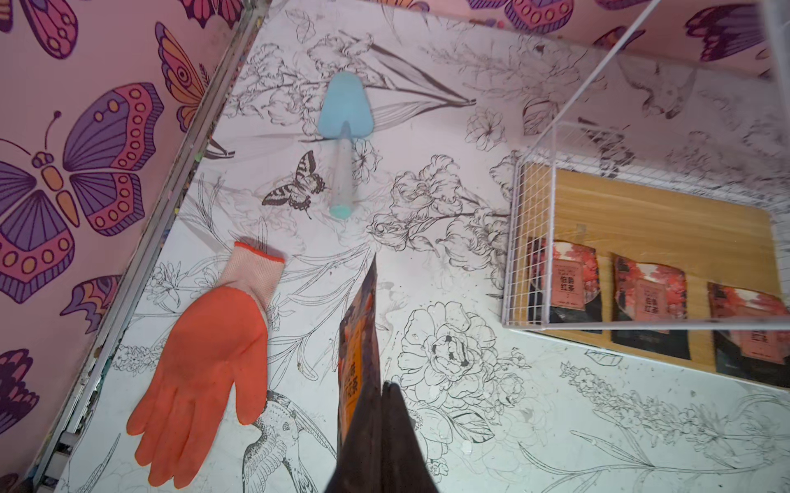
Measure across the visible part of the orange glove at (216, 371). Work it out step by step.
Actual span ≈ 12.1 cm
Opposite edges: (164, 346), (265, 395)
Apparent span = √((265 − 164)² + (395 − 346)²) = 112 px
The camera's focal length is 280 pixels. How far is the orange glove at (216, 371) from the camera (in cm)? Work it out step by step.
Depth = focal length × actual span / apparent span = 280 × 12.1 / 112 = 30.2 cm
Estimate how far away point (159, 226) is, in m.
0.36
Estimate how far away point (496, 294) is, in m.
0.32
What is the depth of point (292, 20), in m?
0.42
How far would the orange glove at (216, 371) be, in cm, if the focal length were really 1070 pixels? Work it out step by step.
Depth = focal length × actual span / apparent span = 1070 × 12.1 / 112 = 115.6 cm
